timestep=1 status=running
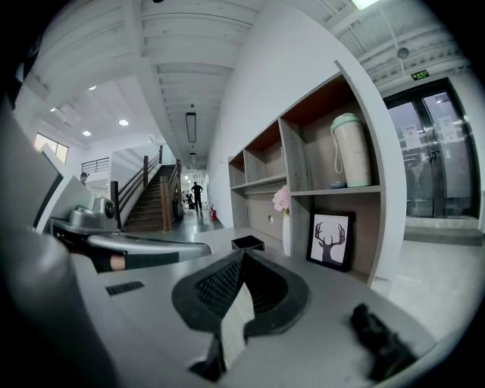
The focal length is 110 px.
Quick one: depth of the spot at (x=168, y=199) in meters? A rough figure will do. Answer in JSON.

{"answer_m": 2.4}

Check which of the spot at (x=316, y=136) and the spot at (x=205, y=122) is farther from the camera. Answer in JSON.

{"answer": "spot at (x=205, y=122)"}

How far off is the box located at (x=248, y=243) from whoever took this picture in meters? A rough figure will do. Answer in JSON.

{"answer_m": 0.4}

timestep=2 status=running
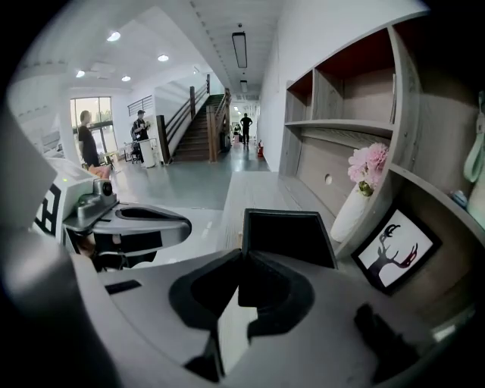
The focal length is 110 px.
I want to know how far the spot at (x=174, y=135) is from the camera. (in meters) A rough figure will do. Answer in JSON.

{"answer_m": 2.8}

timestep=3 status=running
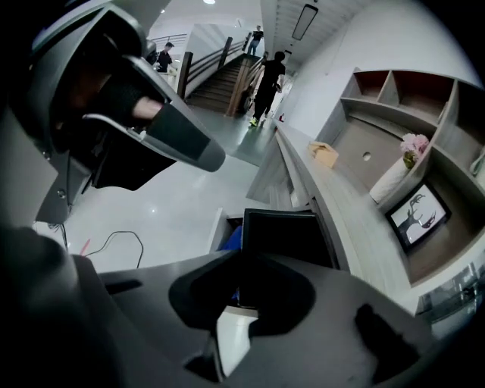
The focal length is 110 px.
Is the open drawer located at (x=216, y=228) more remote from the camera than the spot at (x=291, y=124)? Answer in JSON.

{"answer": false}

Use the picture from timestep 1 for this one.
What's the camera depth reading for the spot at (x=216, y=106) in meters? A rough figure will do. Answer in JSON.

{"answer_m": 2.0}

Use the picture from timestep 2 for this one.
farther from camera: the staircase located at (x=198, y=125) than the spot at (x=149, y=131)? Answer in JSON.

{"answer": true}

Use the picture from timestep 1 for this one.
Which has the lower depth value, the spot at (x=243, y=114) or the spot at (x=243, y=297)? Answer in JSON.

{"answer": "spot at (x=243, y=297)"}

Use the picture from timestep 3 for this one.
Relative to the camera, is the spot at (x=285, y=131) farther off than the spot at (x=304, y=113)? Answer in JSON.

{"answer": false}

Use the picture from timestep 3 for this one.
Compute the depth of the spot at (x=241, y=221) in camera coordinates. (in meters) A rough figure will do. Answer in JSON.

{"answer_m": 0.3}

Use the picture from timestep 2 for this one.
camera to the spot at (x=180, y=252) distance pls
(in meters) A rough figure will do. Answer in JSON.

{"answer_m": 1.0}

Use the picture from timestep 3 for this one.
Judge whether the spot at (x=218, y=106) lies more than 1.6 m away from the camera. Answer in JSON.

{"answer": true}

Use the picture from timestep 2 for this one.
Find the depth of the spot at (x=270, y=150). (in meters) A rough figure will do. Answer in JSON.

{"answer_m": 2.0}

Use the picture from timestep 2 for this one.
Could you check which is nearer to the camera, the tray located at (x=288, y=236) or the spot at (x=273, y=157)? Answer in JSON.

{"answer": "tray located at (x=288, y=236)"}

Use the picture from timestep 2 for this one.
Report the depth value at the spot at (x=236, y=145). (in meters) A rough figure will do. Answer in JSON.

{"answer_m": 4.1}

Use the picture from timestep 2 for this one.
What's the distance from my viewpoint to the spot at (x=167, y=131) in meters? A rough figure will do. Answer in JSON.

{"answer_m": 2.5}

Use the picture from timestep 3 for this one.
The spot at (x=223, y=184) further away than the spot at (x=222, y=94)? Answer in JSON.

{"answer": false}

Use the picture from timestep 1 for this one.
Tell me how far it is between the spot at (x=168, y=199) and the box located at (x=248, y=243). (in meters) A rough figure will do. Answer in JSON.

{"answer_m": 2.7}

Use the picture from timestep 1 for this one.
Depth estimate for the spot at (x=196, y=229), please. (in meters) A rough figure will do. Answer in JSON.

{"answer_m": 2.4}

